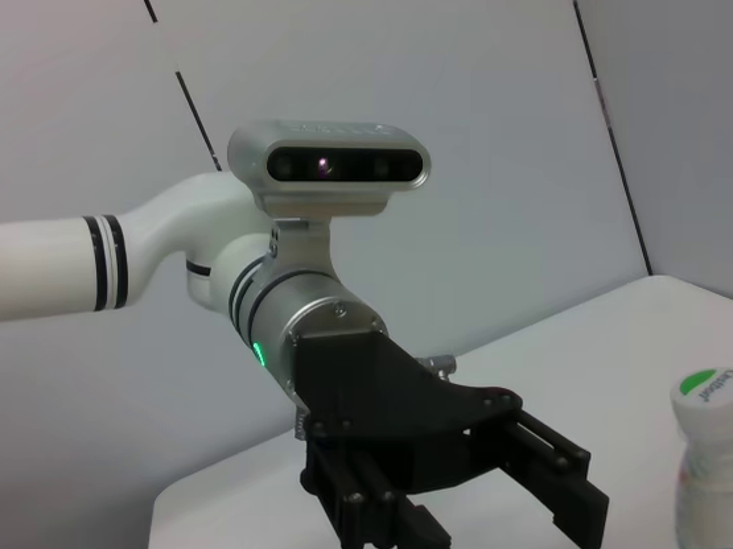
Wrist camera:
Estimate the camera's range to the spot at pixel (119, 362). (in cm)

approximately 78.6cm

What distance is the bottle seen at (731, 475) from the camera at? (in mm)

approximately 324mm

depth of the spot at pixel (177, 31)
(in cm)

approximately 72.6cm

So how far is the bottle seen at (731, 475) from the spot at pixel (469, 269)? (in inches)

approximately 21.6in

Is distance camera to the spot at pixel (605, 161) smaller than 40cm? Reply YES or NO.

NO

